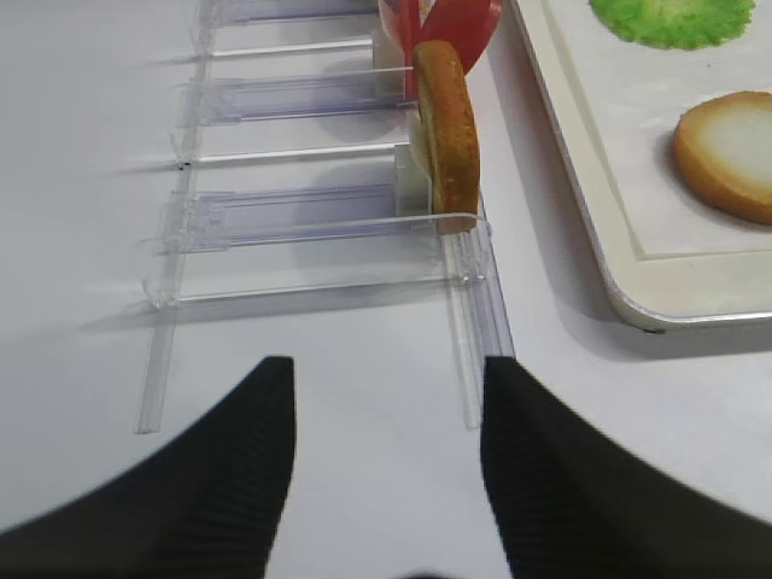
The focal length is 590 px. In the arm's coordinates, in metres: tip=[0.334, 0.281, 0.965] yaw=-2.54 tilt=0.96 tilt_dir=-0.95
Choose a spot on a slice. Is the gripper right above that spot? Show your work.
Slice: at (721, 139)
Spot straight below the gripper: (398, 532)
Error right in the image ~ 0.195 m
Error up in the image ~ 0.210 m
Image right, in the arm's axes = (cos(yaw), sin(yaw)) = (cos(-2.54), sin(-2.54)) = (-0.824, -0.566)
Image up, in the arm's axes = (-sin(yaw), cos(yaw)) = (0.566, -0.824)
Move = error right * image right + error up * image up = 0.195 * (-0.824, -0.566) + 0.210 * (0.566, -0.824) = (-0.042, -0.283) m
Target = tip + move = (0.334, 0.281) + (-0.042, -0.283) = (0.292, -0.002) m
Distance to move = sqrt((-0.042)**2 + (-0.283)**2) = 0.286 m
Lined up (within 0.02 m)? 0.286 >= 0.02, so no
